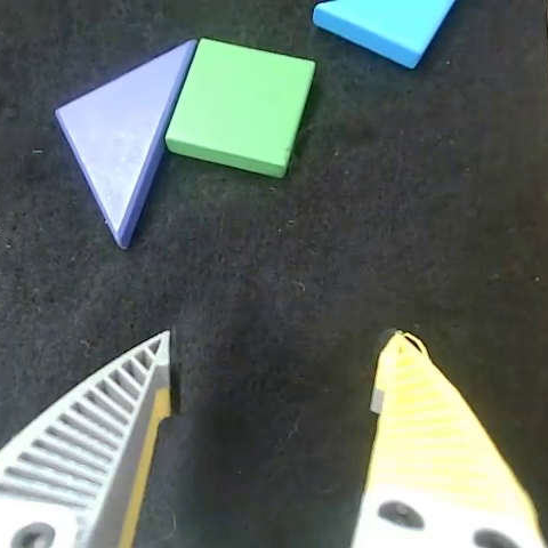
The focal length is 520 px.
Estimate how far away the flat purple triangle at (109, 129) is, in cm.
16.4
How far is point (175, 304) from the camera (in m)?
0.15
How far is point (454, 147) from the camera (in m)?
0.15
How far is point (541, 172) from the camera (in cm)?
15.2
